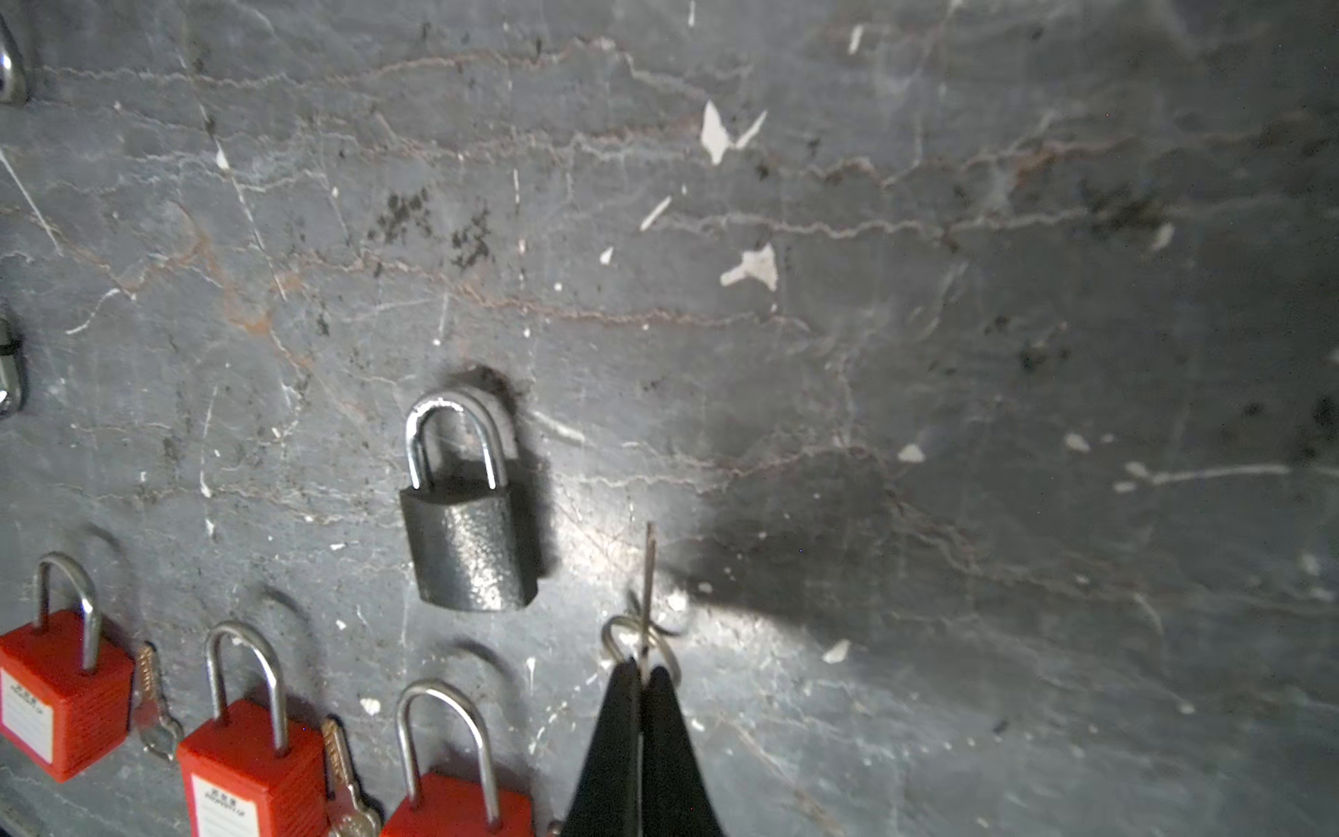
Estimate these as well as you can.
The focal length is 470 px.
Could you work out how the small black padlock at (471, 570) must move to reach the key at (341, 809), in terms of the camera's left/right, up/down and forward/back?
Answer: left 6.3 centimetres, down 9.3 centimetres, forward 5.0 centimetres
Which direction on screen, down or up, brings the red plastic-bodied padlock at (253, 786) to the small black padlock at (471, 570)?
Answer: up
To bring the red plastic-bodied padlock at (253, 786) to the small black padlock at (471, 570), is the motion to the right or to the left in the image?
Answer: right
